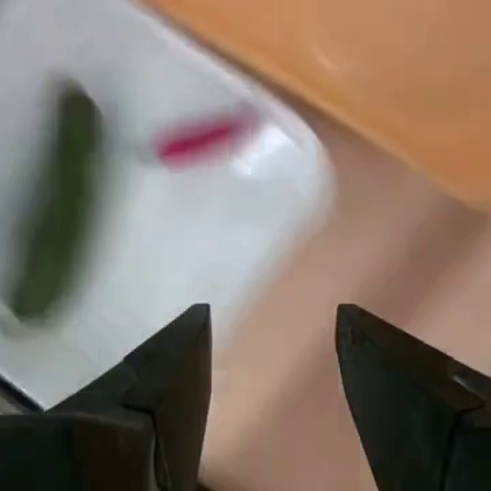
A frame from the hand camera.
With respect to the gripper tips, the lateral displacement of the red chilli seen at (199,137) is 0.028 m to the left.
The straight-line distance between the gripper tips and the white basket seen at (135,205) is 0.159 m.
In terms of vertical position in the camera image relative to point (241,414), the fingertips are further up.
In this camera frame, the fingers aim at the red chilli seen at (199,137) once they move up.
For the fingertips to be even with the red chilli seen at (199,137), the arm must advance 0.142 m.
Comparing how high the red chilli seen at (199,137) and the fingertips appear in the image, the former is higher.
